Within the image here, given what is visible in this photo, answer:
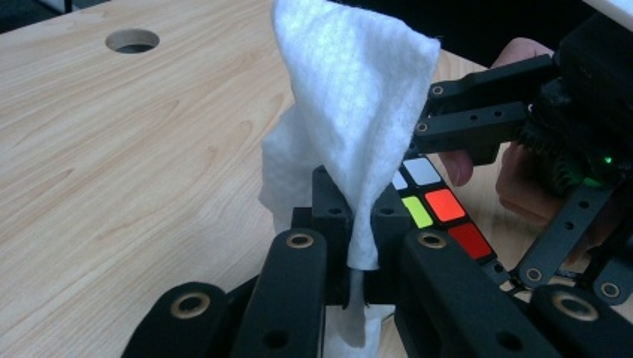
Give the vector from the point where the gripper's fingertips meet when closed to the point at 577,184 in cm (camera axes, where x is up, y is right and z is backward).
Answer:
(0.5, 10.1, -2.3)

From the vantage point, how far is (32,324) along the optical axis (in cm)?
16.0

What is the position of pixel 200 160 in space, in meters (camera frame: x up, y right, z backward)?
(0.014, -0.087, -0.242)

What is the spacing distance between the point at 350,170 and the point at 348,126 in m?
0.012

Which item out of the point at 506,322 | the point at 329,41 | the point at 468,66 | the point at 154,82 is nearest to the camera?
the point at 506,322

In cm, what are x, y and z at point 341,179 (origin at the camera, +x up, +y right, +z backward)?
(0.0, 0.7, -8.9)

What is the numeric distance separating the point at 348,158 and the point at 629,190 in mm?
127

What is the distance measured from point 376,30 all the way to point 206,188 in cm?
17.8

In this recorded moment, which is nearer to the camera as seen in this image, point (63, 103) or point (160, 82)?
point (63, 103)

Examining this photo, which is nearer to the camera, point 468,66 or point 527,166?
point 527,166

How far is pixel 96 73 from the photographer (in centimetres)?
28.7

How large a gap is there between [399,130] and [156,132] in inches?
8.97

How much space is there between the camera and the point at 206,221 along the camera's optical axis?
0.211 m

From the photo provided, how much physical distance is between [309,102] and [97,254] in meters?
0.172

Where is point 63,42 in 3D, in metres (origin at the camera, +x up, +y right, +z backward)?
(0.132, -0.244, -0.310)

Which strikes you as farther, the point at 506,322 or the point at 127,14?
the point at 127,14

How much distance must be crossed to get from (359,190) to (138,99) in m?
0.259

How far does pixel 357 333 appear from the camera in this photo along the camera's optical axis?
0.086 meters

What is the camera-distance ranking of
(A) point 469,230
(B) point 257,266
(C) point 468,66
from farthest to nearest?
(C) point 468,66, (B) point 257,266, (A) point 469,230

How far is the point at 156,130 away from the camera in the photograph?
0.836 ft

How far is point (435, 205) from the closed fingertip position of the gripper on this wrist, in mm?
47

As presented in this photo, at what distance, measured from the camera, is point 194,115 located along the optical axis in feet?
0.893

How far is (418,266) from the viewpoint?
65mm

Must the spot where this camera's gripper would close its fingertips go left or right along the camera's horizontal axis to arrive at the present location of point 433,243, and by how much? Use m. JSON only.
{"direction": "right", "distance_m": 0.017}

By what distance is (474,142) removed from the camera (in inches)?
6.42

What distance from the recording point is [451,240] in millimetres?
73

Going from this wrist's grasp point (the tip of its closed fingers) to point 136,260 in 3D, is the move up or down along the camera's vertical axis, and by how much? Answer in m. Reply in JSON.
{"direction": "down", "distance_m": 0.040}
